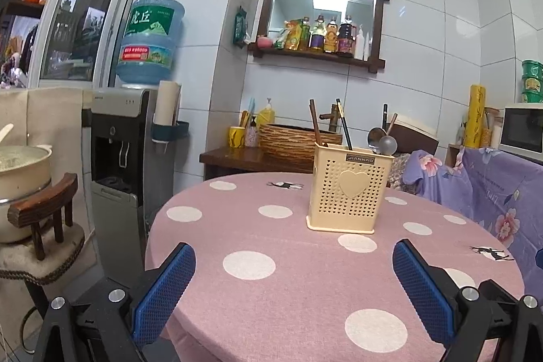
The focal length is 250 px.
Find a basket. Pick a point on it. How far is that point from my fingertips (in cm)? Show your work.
Where the fingertips would meet: pixel (293, 237), depth ≈ 13.1 cm
Basket: pixel (350, 179), depth ≈ 42.7 cm
Ahead = object depth − fingertip depth = 42.7 − 13.1 = 29.6 cm
Right of the fingertips ≈ 9.8 cm
Down from the fingertips ≈ -2.2 cm
Total distance = √(ahead² + right² + down²) = √(29.6² + 9.8² + (-2.2)²) = 31.3 cm
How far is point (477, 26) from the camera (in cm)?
110.1
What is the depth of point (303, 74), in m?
1.325
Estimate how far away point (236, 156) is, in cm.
103.3
